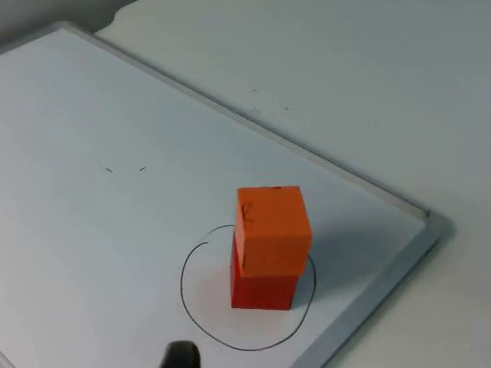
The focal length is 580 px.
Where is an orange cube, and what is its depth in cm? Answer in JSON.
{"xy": [273, 235], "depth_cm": 42.3}
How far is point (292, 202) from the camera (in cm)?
44.4
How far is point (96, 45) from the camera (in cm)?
81.6
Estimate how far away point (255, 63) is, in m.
0.79
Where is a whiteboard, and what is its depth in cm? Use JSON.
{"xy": [56, 175], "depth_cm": 62.2}
